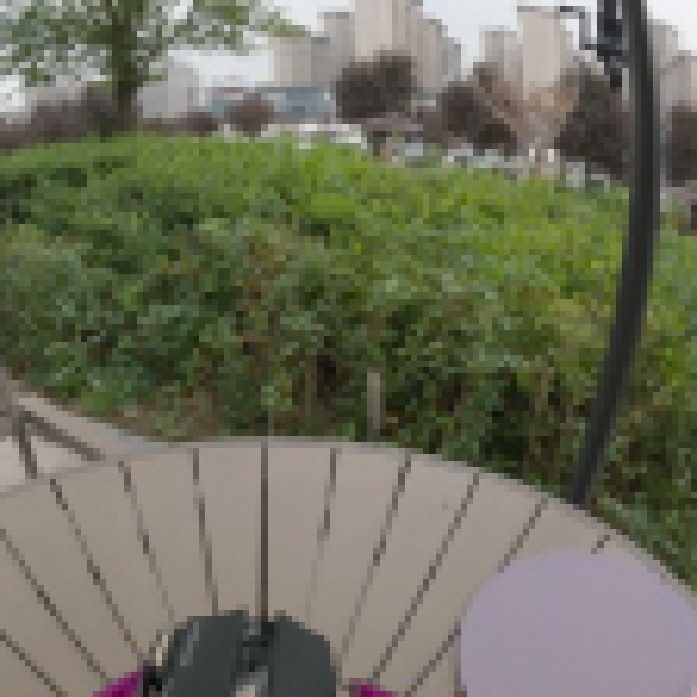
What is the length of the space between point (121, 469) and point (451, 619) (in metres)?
0.339

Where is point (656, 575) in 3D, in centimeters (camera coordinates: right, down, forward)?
(28.7, 17.9, 40.1)

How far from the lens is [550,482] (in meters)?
1.577

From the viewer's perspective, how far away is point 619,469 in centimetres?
149.5

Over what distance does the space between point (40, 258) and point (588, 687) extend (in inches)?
94.60

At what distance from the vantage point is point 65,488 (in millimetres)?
452

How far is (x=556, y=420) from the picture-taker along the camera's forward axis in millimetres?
1528

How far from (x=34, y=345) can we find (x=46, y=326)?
0.437 ft

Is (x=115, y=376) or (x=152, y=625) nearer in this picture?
(x=152, y=625)

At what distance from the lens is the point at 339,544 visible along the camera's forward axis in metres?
0.419

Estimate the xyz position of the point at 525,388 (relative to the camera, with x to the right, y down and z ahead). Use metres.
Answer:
(0.517, 0.095, 1.529)

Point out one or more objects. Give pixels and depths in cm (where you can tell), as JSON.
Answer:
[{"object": "green hedge", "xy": [308, 270]}, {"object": "round slatted wooden table", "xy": [28, 581], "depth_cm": 33.9}, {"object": "pale round disc", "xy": [588, 656], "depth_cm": 31.9}]

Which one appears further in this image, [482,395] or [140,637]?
[482,395]

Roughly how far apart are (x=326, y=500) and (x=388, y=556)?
87mm

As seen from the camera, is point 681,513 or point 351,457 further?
point 681,513

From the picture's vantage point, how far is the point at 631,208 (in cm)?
70.5

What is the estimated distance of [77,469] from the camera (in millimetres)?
483

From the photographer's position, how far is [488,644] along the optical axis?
329mm
